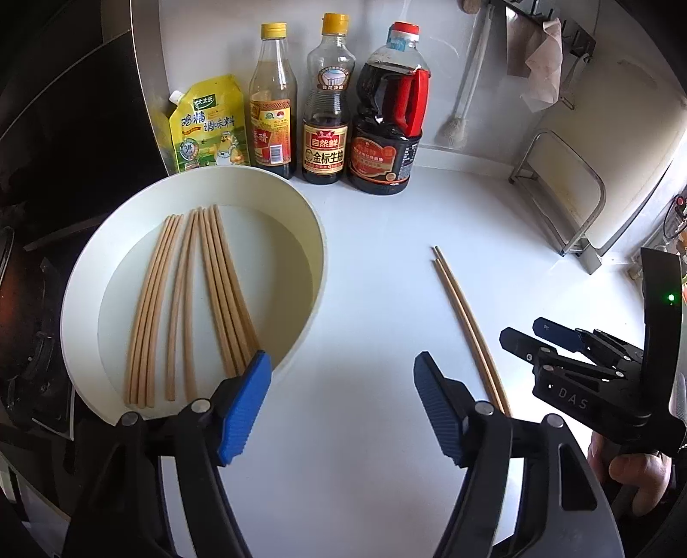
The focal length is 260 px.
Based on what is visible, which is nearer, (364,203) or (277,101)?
(277,101)

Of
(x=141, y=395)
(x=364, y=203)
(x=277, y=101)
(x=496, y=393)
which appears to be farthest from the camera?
(x=364, y=203)

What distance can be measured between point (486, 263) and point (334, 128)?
0.904ft

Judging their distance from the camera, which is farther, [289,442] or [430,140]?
[430,140]

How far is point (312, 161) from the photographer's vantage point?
34.4 centimetres

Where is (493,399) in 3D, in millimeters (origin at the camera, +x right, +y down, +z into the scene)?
(158, 118, 227)

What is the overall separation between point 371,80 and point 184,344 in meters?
0.35

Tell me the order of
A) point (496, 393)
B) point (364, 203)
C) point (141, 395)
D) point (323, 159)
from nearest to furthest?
point (141, 395)
point (496, 393)
point (323, 159)
point (364, 203)

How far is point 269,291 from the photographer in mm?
248

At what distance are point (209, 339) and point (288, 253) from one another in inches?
4.75

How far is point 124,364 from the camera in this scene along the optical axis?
18.5cm

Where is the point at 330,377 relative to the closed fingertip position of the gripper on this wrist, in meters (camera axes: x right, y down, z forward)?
(-0.011, 0.048, 0.102)

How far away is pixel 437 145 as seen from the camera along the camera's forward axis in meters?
0.42

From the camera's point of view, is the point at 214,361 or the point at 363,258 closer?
the point at 214,361

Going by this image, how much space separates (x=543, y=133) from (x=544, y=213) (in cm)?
16.9

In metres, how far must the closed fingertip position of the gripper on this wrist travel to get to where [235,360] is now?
0.12

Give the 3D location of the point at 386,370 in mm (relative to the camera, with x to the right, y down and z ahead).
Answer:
(42, 79, 241)

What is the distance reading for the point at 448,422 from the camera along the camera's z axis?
0.08m

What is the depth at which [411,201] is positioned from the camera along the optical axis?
0.38 meters

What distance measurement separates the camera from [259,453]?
0.19 meters

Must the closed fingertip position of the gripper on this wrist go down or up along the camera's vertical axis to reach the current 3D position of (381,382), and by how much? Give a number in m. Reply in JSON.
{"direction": "down", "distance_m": 0.054}

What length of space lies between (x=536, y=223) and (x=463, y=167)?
7.35 inches

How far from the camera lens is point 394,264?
1.015ft

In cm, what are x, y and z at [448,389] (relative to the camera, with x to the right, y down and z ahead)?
(3.9, 3.7, 8.7)

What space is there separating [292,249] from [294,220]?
3.1cm

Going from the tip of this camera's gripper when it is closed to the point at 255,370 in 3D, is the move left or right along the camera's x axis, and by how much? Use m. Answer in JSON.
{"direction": "left", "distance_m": 0.035}
